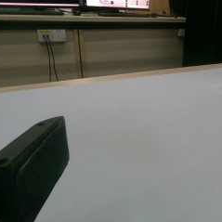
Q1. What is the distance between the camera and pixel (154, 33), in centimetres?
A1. 167.6 centimetres

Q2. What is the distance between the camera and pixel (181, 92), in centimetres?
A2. 40.8 centimetres

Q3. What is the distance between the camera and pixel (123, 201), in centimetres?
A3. 18.7 centimetres

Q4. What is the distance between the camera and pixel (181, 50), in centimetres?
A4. 187.7 centimetres

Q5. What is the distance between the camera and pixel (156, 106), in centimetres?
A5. 35.5 centimetres

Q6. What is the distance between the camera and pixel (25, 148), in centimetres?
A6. 7.0 centimetres

